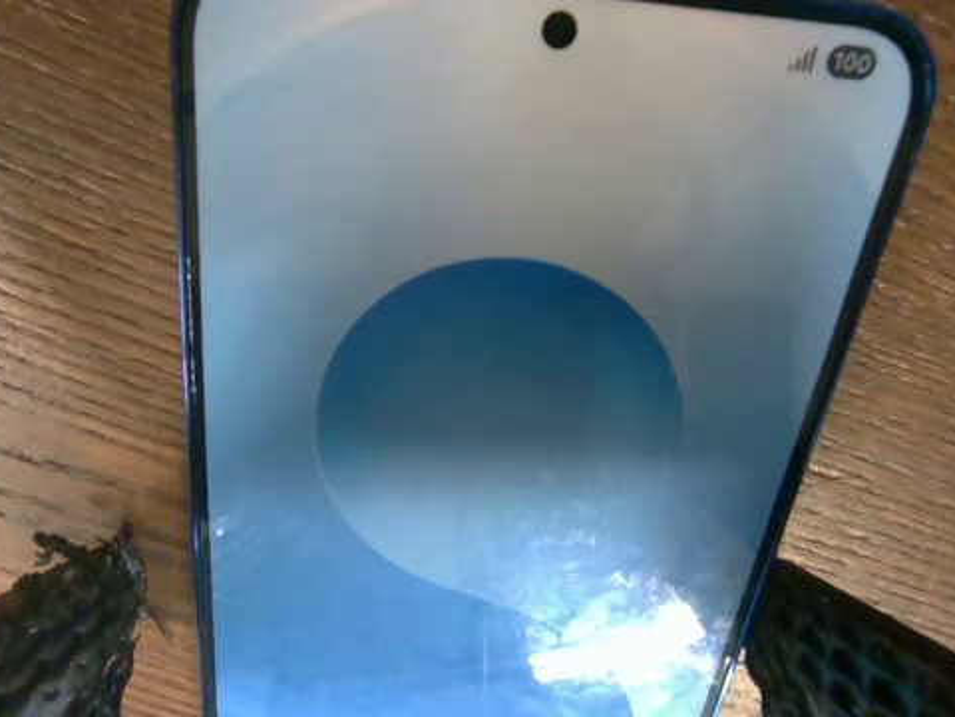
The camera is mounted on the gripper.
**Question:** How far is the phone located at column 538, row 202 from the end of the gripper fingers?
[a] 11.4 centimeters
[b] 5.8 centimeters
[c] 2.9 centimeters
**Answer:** b

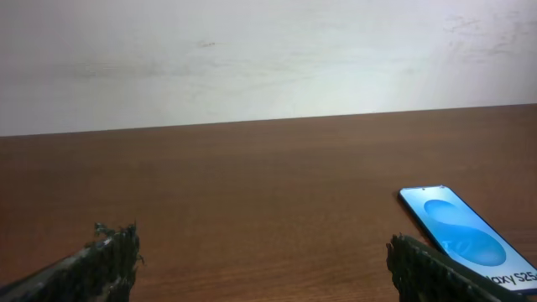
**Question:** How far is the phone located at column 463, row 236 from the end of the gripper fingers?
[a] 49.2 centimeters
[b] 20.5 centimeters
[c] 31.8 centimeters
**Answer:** c

